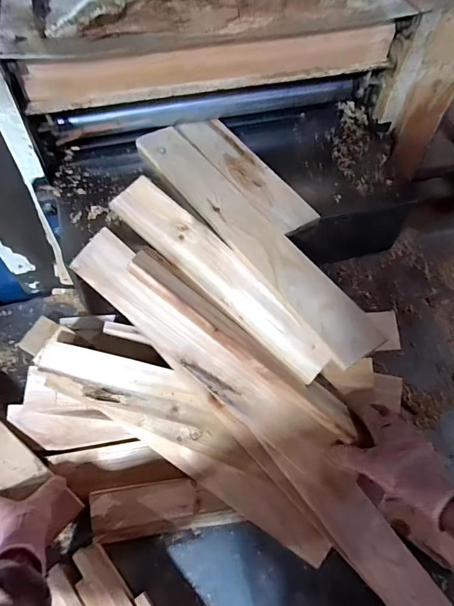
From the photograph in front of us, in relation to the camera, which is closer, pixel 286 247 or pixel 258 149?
pixel 286 247

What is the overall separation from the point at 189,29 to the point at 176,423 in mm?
516

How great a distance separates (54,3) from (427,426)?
83.8 cm

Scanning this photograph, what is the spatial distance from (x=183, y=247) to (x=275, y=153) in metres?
0.25

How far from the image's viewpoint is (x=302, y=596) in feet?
1.74

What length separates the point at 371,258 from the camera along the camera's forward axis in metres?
0.85

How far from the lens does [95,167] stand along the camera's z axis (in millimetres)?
604

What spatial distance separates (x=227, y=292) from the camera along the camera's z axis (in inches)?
20.14

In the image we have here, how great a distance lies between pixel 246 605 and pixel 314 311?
406 millimetres

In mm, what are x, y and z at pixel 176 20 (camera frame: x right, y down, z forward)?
(-63, -355, 482)

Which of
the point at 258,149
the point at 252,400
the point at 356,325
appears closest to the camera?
the point at 356,325

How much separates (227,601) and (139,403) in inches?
11.43

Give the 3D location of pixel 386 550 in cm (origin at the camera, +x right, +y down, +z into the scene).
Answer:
(20.8, 32.3, 51.1)

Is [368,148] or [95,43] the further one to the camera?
[368,148]

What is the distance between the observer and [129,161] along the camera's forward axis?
2.024 feet

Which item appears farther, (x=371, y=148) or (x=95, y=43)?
(x=371, y=148)

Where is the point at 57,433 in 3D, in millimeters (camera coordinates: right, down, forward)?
(-254, 195, 573)

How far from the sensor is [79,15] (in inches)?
17.99

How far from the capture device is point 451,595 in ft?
1.74

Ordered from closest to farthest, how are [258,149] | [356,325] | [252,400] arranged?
1. [356,325]
2. [252,400]
3. [258,149]

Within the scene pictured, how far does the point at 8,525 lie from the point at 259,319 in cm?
39.8

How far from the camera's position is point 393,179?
618 mm

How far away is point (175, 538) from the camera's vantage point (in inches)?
21.90
